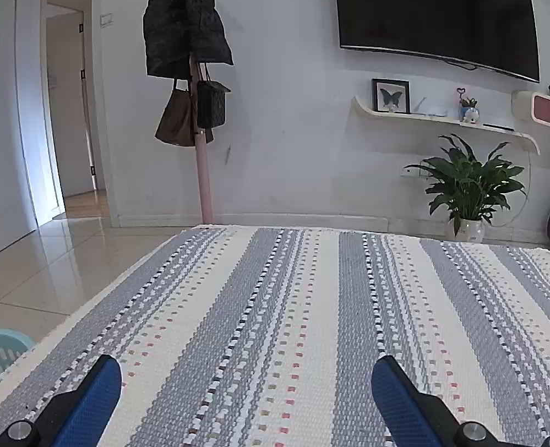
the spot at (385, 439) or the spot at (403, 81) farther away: the spot at (403, 81)
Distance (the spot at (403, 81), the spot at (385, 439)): 164.1 cm
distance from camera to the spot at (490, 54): 129.1 cm
